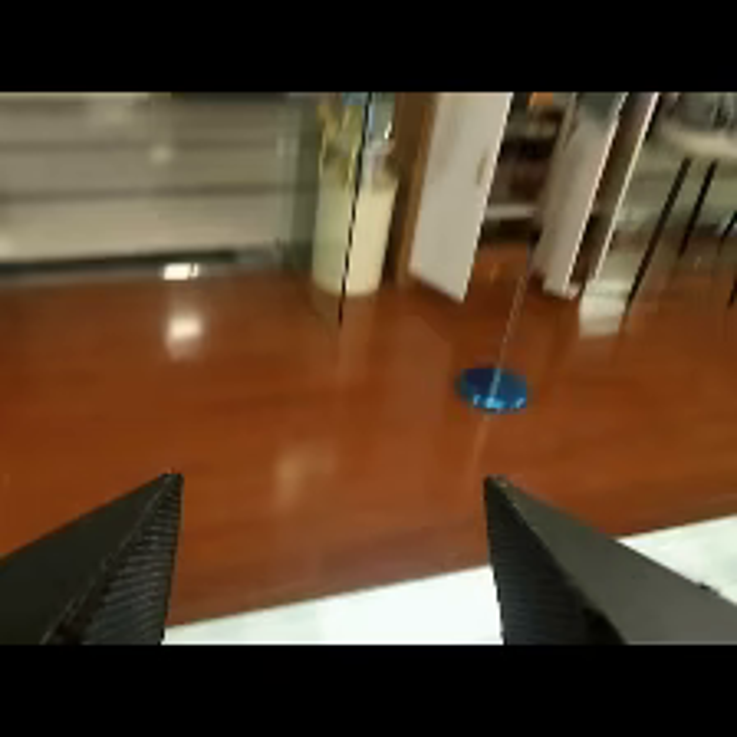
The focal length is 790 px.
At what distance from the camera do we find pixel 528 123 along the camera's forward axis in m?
2.891

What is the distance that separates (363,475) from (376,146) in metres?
1.227

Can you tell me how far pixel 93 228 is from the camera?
111.85 inches

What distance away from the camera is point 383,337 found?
2838mm

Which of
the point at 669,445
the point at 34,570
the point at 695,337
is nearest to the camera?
the point at 34,570

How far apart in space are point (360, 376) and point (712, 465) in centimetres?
113.9

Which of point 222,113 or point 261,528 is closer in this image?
point 261,528

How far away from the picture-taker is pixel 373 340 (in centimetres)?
281.3

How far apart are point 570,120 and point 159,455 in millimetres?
1852

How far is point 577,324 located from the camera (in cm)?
313.5

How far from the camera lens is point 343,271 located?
2896 millimetres

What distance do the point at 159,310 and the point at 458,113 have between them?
4.072 feet

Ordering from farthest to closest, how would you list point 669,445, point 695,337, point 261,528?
point 695,337, point 669,445, point 261,528

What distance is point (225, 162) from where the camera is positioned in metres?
2.900

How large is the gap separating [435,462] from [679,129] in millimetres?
1708

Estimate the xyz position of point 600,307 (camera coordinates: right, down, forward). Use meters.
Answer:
(1.060, -0.305, 3.263)

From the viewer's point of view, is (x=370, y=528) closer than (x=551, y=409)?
Yes

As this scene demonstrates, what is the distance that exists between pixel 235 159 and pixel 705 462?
1.920 meters

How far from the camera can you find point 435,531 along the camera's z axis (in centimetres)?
204.5

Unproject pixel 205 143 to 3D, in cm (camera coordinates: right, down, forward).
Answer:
(-49.3, -85.2, 282.3)

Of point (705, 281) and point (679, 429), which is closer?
point (679, 429)

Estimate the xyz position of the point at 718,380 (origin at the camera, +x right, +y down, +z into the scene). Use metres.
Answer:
(1.381, -0.005, 2.908)

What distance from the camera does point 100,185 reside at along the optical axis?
275.8 cm
